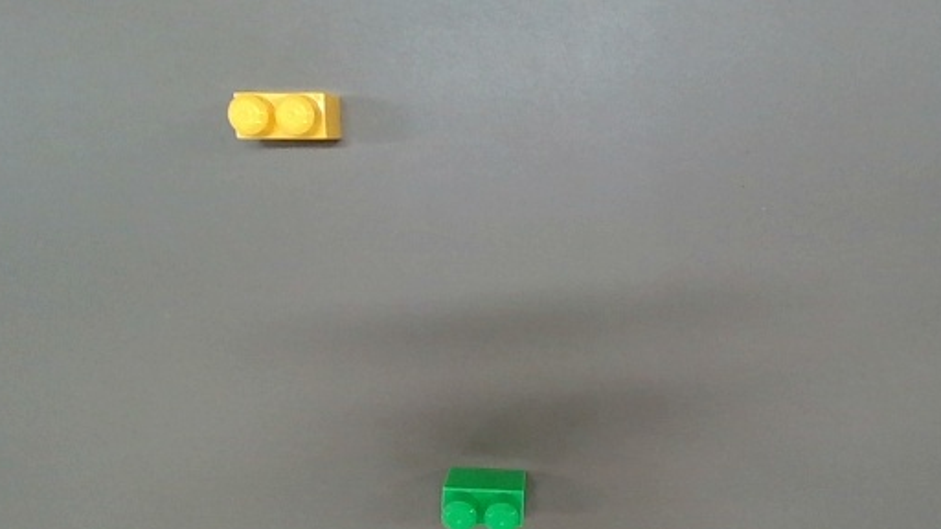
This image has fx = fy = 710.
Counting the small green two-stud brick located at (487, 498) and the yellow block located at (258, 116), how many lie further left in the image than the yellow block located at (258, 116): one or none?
none

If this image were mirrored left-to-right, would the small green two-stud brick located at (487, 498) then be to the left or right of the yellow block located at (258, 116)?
left

